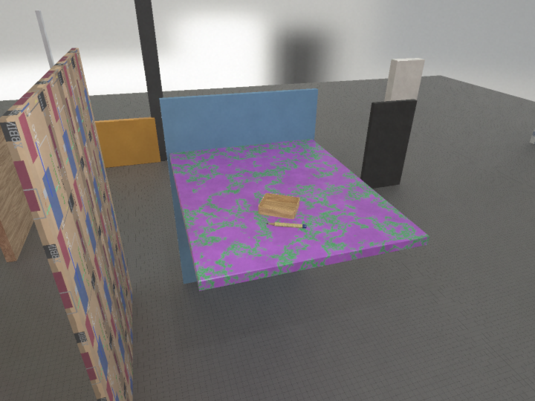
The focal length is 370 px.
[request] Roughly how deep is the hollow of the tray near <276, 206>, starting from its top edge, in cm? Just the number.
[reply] 2.2
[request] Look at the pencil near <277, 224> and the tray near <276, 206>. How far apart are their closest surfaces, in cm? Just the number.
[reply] 3.5
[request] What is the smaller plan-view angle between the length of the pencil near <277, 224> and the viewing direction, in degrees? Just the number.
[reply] 84
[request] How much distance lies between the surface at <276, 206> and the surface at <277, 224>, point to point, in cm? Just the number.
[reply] 10.4
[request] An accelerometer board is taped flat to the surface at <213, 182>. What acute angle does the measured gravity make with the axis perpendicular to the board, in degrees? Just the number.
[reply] 0
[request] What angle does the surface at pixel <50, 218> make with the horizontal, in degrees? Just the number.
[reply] 89
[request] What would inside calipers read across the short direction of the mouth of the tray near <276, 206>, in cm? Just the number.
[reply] 8.3
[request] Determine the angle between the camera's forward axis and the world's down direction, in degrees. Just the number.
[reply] 61
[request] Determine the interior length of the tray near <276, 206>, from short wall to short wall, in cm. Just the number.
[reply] 10.2
